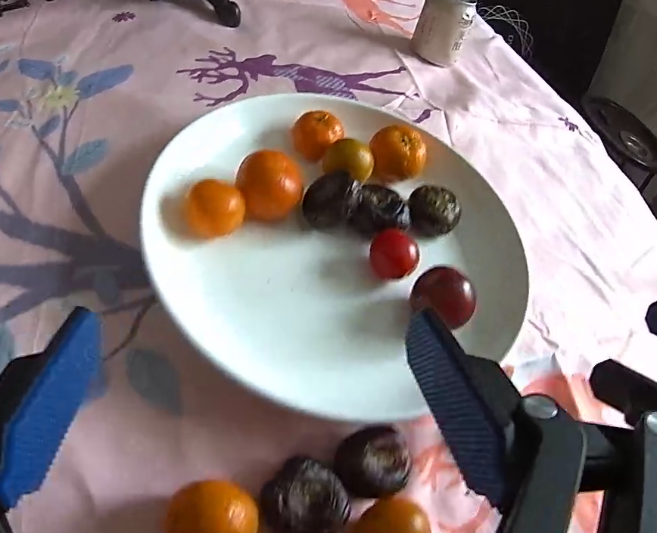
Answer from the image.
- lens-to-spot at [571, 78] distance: 137.4cm.
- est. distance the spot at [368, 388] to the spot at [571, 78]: 156.4cm.
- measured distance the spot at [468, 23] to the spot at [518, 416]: 50.8cm.
